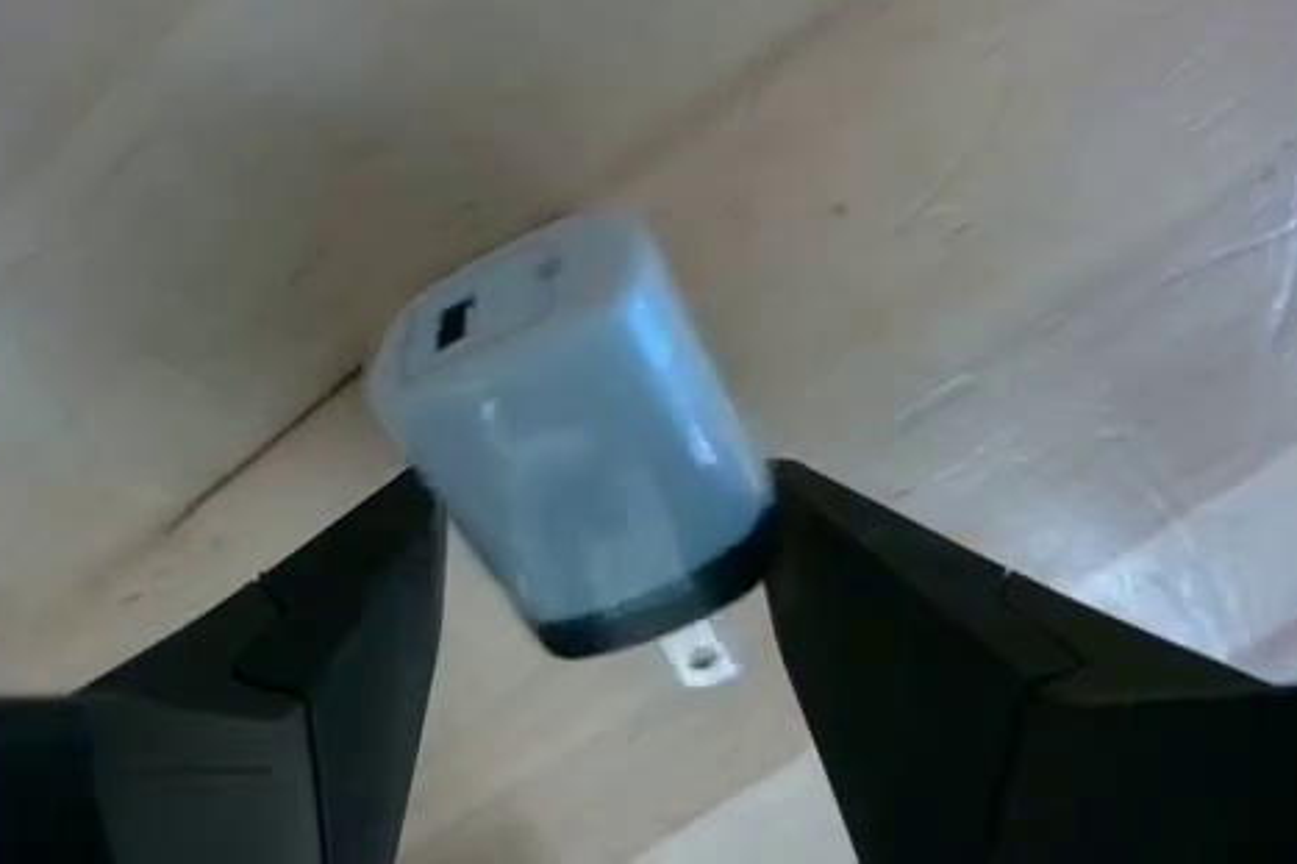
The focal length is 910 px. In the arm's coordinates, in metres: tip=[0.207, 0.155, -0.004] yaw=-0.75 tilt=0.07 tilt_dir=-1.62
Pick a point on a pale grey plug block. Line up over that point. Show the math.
Pale grey plug block: pixel (581, 465)
Going straight down, the gripper lands at: (621, 509)
Offset right in the picture ≈ -0.007 m
Offset up in the picture ≈ 0.015 m
Picture right, in the arm's axes = (cos(yaw), sin(yaw)) = (cos(-0.75), sin(-0.75)) = (0.732, -0.682)
Picture up, in the arm's axes = (-sin(yaw), cos(yaw)) = (0.682, 0.732)
Move = offset right * picture right + offset up * picture up = -0.007 * (0.732, -0.682) + 0.015 * (0.682, 0.732) = (0.005, 0.016) m
New position = tip + move = (0.207, 0.155) + (0.005, 0.016) = (0.212, 0.171) m
Length of the move = sqrt(0.005^2 + 0.016^2) = 0.017 m
Lined up before the move (within 0.02 m)? 0.017 < 0.02, so yes
